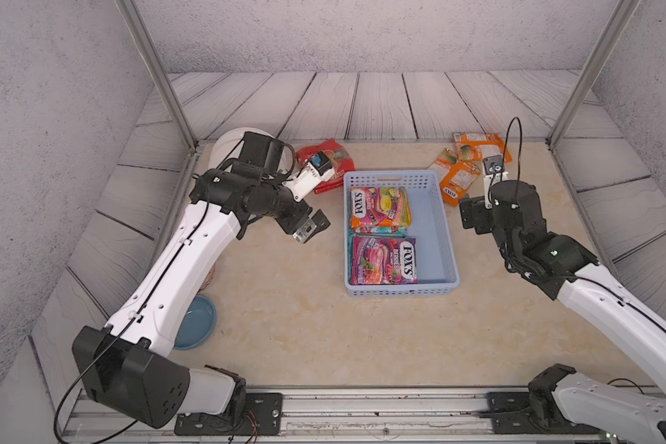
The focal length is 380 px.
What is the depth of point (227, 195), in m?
0.510
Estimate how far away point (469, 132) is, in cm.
123.4
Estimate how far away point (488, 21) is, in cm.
96.8
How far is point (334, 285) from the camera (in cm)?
92.2
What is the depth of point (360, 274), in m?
0.867
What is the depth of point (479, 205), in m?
0.696
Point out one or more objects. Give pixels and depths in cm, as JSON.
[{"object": "purple Fox's candy bag", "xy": [374, 261], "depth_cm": 88.3}, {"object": "orange multicolour Fox's candy bag", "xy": [373, 209], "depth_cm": 101.7}, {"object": "blue small plate", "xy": [198, 328], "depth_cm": 81.7}]
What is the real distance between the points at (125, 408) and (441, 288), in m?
0.647
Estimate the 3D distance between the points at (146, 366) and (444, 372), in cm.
62.2
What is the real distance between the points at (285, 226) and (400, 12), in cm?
60.6
